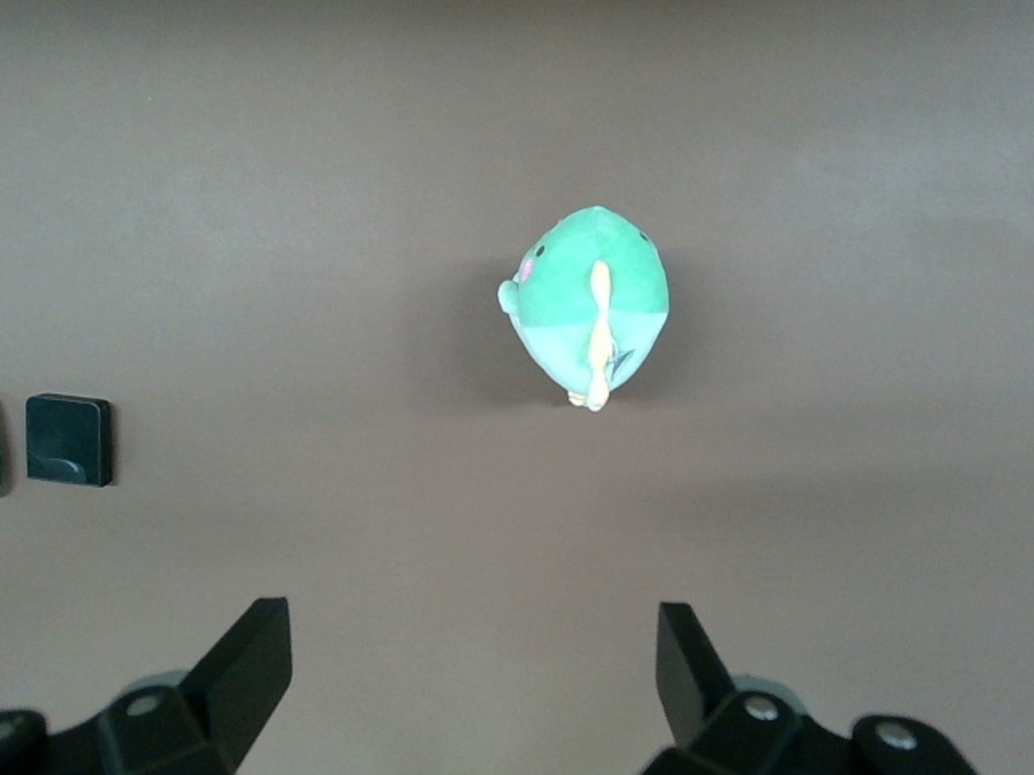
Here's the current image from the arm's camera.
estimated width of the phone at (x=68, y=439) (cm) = 8
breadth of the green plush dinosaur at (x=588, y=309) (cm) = 10
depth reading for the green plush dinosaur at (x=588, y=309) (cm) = 39
